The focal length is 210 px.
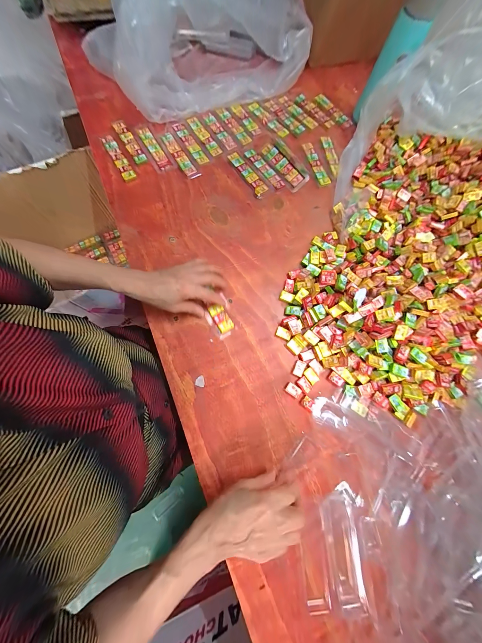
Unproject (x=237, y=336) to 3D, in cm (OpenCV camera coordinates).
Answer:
(-0.6, 2.6, 37.6)

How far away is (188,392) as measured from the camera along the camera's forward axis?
0.351 meters

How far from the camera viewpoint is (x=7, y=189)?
1.761ft

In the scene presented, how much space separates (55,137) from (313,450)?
1.146 metres

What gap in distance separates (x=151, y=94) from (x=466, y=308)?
797mm

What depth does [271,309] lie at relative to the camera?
396 mm

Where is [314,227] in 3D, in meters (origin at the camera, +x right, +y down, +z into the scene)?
(0.155, -0.197, 0.452)

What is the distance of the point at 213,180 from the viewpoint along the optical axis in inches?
18.28

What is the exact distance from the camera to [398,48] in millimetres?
418

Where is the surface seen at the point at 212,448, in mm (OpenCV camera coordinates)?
(-44, 196, 331)

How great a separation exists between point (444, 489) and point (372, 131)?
2.288 ft

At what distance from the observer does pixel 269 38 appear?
541 millimetres

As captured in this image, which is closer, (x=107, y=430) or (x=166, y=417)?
(x=107, y=430)

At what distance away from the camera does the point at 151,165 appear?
1.478 ft

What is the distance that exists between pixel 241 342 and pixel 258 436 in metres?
0.152

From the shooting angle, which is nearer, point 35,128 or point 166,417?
point 166,417

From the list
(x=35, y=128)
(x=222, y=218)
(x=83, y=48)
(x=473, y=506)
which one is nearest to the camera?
(x=473, y=506)

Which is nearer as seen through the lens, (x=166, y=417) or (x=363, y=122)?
(x=166, y=417)

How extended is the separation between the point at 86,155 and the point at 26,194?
19.7 centimetres

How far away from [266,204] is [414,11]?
39.4cm

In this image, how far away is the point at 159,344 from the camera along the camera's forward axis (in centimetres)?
36.8

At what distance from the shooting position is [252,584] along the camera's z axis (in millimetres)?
291

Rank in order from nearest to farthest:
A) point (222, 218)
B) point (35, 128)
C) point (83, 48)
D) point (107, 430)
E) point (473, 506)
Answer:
point (107, 430) < point (473, 506) < point (222, 218) < point (83, 48) < point (35, 128)
